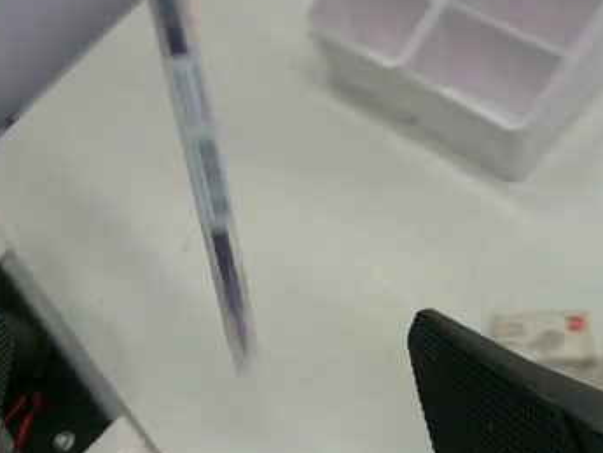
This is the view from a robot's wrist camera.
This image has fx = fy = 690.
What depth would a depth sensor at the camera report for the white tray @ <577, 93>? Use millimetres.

approximately 471 mm

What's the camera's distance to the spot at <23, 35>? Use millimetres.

approximately 679 mm

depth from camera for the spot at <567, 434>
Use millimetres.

approximately 90 mm

